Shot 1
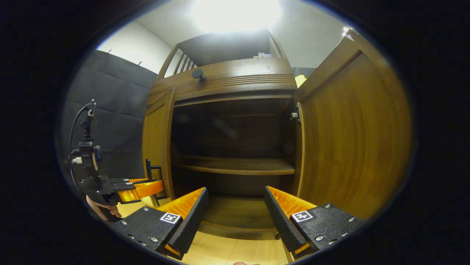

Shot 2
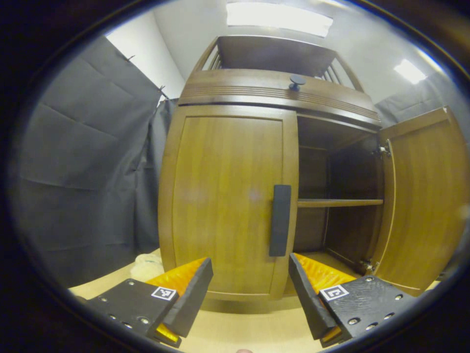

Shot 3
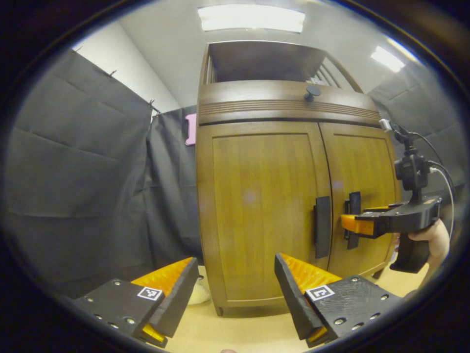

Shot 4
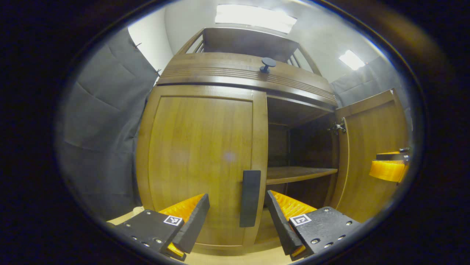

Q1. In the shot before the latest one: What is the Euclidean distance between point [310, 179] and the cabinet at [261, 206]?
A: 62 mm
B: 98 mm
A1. B: 98 mm

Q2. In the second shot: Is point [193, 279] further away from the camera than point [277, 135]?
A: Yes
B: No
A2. B: No

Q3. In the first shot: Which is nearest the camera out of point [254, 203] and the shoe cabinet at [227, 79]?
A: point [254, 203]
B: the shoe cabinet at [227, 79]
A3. B: the shoe cabinet at [227, 79]

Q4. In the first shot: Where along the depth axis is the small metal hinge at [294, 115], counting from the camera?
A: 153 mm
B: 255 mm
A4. B: 255 mm

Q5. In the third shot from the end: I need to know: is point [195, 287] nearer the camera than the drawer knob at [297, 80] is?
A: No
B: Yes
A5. B: Yes

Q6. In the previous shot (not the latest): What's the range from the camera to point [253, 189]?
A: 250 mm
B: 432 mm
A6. A: 250 mm

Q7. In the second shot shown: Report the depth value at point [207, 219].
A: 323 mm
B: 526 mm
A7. A: 323 mm

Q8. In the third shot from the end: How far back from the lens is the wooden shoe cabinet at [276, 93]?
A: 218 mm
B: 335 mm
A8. B: 335 mm

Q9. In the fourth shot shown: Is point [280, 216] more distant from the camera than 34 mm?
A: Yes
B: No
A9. A: Yes

